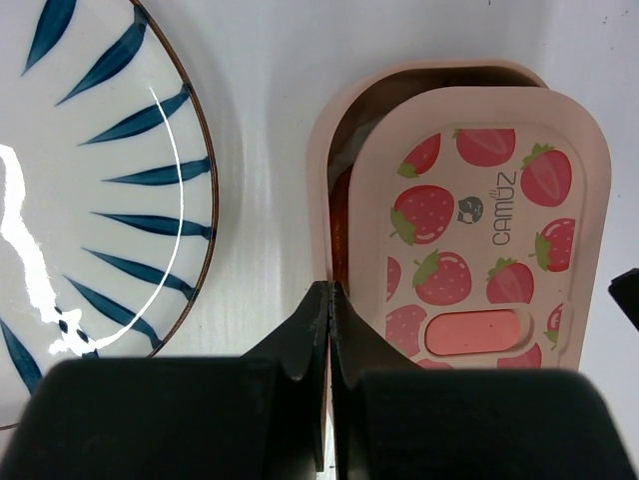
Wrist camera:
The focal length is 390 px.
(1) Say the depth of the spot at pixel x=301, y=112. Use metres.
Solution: It's 0.170 m away.
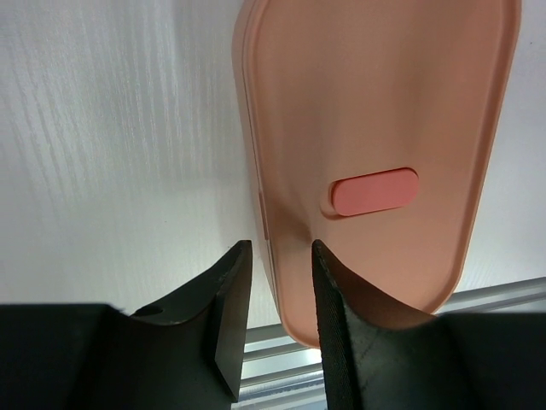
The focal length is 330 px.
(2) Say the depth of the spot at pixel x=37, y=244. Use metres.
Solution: It's 0.167 m away.
